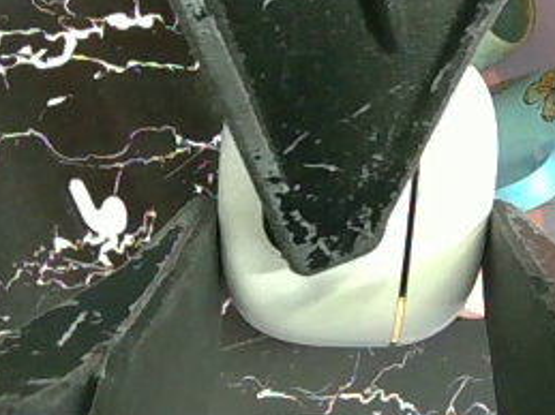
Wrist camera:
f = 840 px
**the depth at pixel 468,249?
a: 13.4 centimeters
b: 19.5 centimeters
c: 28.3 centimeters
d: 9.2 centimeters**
a

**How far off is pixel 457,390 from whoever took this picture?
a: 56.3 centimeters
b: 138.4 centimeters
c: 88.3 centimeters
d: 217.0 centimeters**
a

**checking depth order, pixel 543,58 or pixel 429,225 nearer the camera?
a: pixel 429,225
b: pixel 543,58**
a

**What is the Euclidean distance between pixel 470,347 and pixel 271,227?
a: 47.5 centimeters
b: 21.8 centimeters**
a

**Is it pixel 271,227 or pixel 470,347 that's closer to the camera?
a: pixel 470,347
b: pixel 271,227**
b

